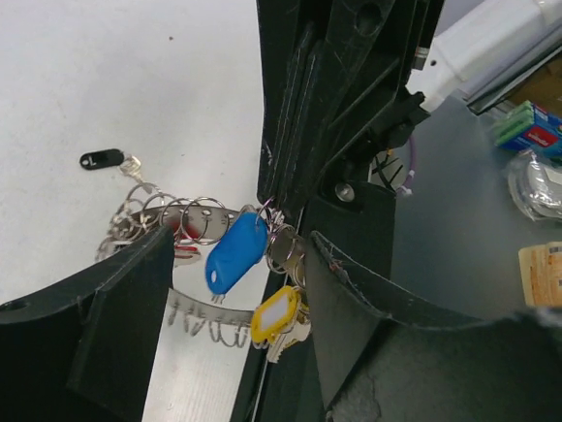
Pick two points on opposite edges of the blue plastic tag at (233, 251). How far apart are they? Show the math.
Physical span ≈ 1.7 cm
Edges: (220, 241), (251, 266)
Span in pixels = √((251 − 220)² + (266 − 241)²) = 40 px
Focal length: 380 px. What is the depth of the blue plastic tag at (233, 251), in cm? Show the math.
Depth = focal length × physical span ÷ span in pixels = 380 × 1.7 ÷ 40 = 16.1 cm
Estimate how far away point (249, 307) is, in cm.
41.9
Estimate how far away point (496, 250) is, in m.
0.59
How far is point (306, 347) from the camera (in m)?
0.42
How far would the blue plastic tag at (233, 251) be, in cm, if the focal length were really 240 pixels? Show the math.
Depth = focal length × physical span ÷ span in pixels = 240 × 1.7 ÷ 40 = 10.2 cm
